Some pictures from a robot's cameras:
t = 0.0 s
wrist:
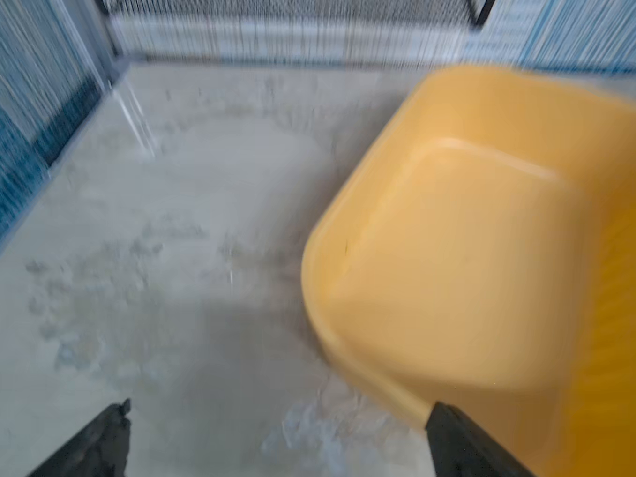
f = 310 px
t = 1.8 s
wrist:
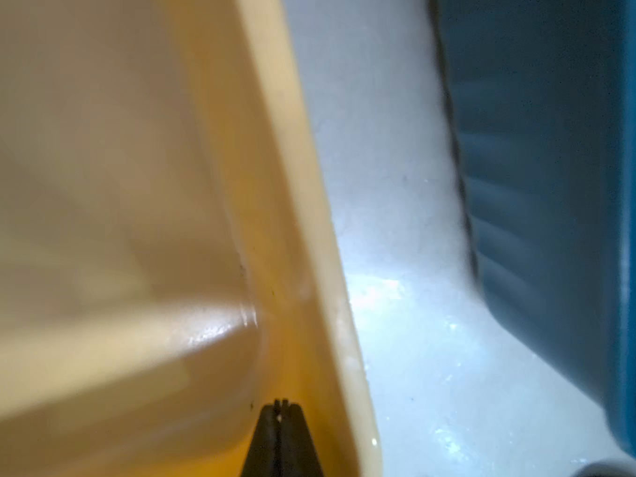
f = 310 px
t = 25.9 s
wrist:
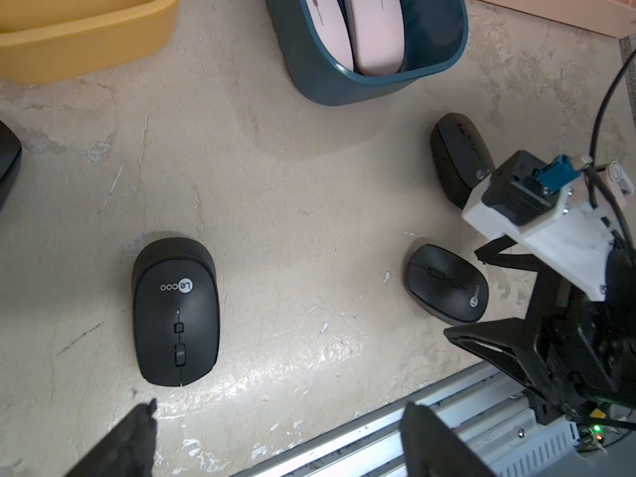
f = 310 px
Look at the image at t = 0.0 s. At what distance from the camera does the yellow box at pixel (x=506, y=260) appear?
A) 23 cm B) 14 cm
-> A
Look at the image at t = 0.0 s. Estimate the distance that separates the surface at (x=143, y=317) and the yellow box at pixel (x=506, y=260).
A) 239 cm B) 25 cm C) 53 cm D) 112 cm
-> B
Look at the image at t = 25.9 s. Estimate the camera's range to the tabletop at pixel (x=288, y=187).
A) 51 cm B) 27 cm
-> B
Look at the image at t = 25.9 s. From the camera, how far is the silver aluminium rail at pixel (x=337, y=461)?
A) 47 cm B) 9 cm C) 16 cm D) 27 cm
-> D
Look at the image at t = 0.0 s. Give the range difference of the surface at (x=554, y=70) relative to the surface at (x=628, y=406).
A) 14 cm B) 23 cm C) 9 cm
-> B
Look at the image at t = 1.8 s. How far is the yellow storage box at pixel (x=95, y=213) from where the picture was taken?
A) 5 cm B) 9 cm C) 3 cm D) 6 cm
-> B
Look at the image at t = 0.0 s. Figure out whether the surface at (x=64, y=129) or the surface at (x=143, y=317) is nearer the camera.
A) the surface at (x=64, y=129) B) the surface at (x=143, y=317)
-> B
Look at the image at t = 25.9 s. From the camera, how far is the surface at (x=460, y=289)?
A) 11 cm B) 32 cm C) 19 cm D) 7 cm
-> B
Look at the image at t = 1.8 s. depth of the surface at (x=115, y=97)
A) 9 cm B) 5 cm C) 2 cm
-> A
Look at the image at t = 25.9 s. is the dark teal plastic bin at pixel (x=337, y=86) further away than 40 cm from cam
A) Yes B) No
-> B
